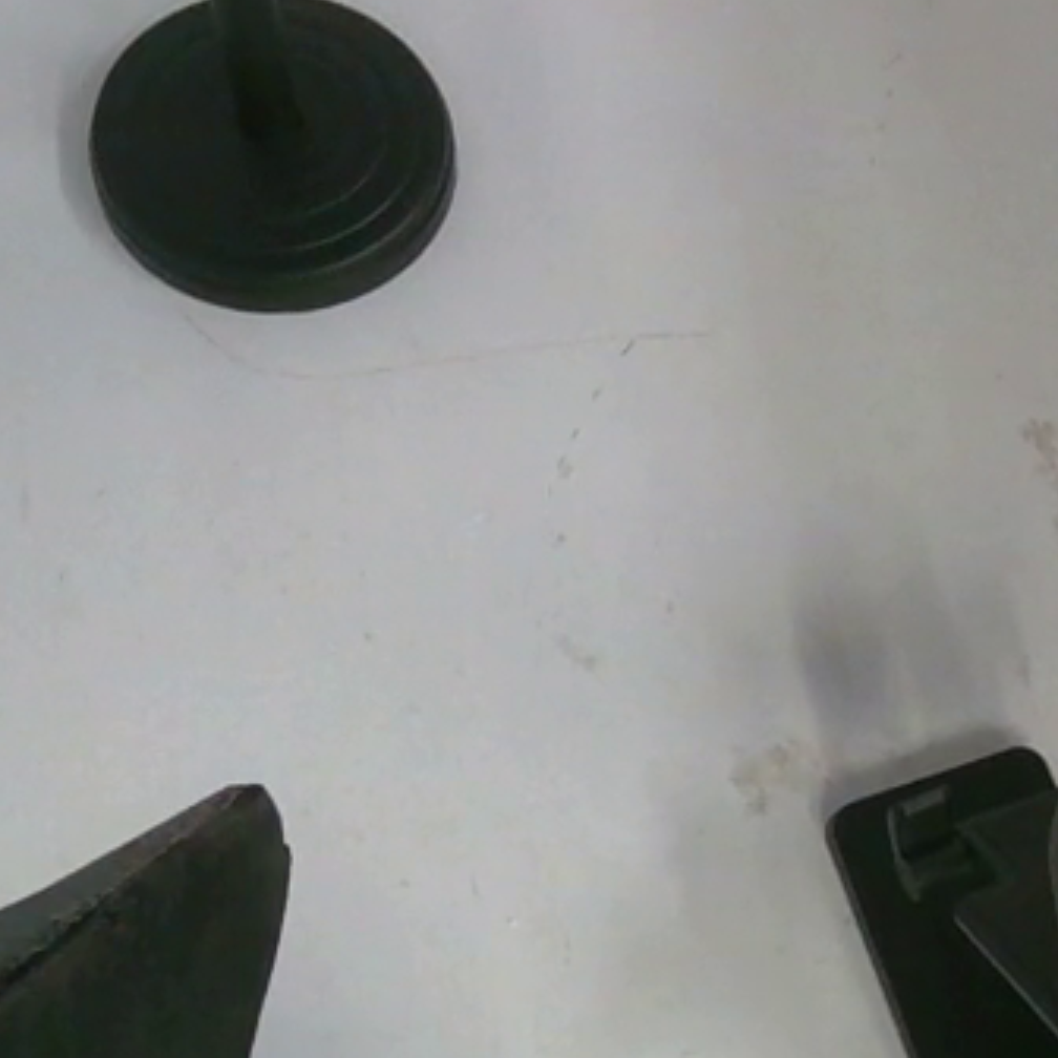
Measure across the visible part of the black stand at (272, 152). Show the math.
Actual span ≈ 11.0 cm
Endpoints: (149, 32), (395, 272)
Apparent span = √((395 − 149)² + (272 − 32)²) = 344 px
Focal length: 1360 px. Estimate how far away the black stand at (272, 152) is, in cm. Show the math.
Distance from the camera = focal length × actual span / apparent span = 1360 × 11.0 / 344 = 43.5 cm
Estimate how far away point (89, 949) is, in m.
0.101
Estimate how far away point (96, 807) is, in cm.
37.0
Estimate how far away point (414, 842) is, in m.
0.379
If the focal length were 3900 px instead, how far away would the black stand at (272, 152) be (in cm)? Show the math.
Distance from the camera = focal length × actual span / apparent span = 3900 × 11.0 / 344 = 124.7 cm
